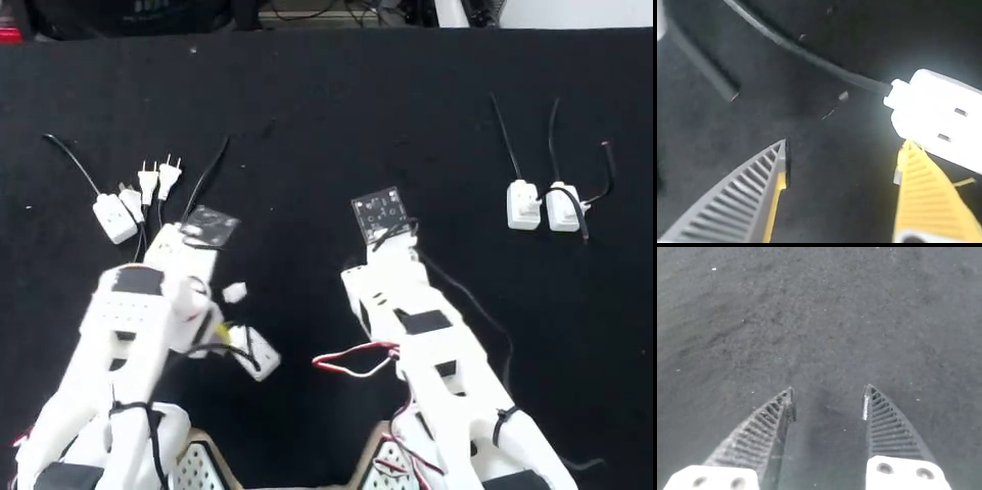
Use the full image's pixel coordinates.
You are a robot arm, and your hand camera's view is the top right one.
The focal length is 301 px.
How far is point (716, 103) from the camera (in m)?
0.139
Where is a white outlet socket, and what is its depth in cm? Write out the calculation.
Pixel: (959, 127)
Opposite edges: (941, 158), (972, 87)
Span in pixels = √((972 - 941)² + (158 - 87)²) = 77 px
Real span ≈ 3.3 cm
Depth = focal length × real span / span in pixels = 301 × 3.3 / 77 = 12.9 cm
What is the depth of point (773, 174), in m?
0.107
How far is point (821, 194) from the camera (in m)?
0.153
